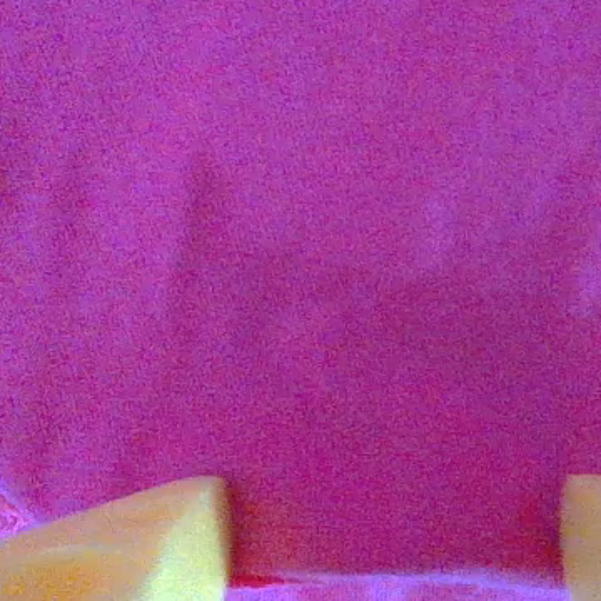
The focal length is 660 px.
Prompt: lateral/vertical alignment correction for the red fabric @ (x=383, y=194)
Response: left by 0.2 cm and up by 4.2 cm

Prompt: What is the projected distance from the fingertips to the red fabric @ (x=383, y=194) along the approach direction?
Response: 1.4 cm

